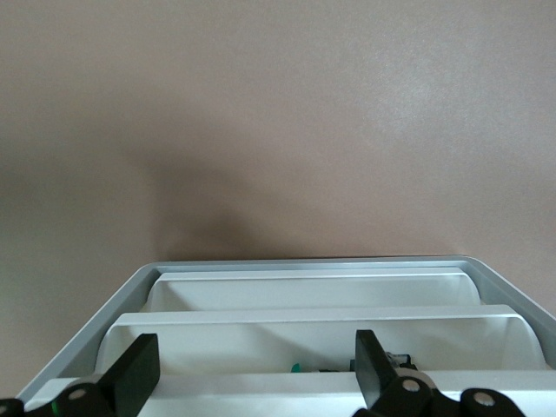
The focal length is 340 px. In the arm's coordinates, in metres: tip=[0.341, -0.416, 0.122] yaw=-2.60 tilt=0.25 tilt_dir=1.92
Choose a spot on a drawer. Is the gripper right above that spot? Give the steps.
Drawer: at (261, 343)
Going straight down, the gripper lands at: (275, 236)
Offset right in the image ≈ -0.004 m
Offset up in the image ≈ -0.029 m
Image right, in the arm's axes = (cos(yaw), sin(yaw)) = (cos(-2.60), sin(-2.60)) = (-0.857, -0.516)
Image up, in the arm's axes = (-sin(yaw), cos(yaw)) = (0.516, -0.857)
Move = offset right × image right + offset up × image up = -0.004 × (-0.857, -0.516) + (-0.029) × (0.516, -0.857) = (-0.012, 0.027) m
Target = tip + move = (0.341, -0.416) + (-0.012, 0.027) = (0.329, -0.389) m
Distance to move = √((-0.012)² + 0.027²) = 0.030 m
Lined up (within 0.02 m)? 0.030 ≥ 0.02, so no
